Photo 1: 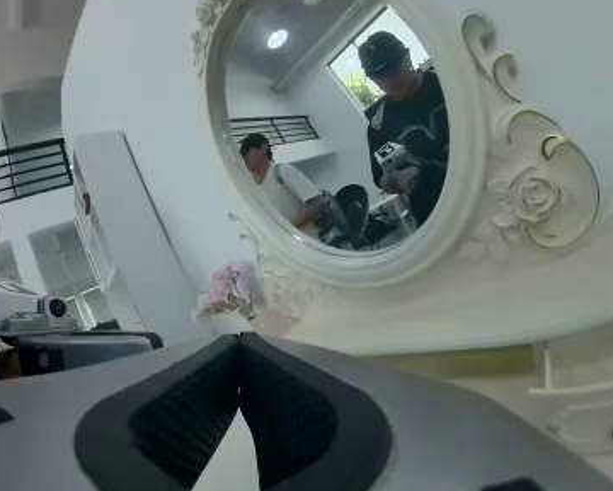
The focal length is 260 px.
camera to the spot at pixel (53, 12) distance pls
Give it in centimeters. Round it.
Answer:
183 cm
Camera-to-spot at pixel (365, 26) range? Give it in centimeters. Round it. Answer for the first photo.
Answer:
33 cm
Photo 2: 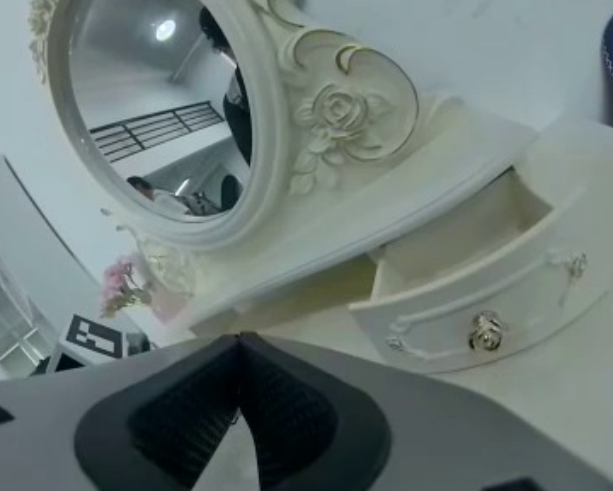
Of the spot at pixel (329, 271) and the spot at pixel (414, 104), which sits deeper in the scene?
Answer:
The spot at pixel (329, 271)
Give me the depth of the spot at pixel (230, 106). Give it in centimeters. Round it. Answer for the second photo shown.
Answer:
34 cm
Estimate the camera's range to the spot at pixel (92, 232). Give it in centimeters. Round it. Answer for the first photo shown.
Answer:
102 cm
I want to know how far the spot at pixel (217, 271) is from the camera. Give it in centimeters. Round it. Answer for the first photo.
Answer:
69 cm
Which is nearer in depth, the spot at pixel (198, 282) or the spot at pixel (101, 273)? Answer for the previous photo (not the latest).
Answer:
The spot at pixel (198, 282)
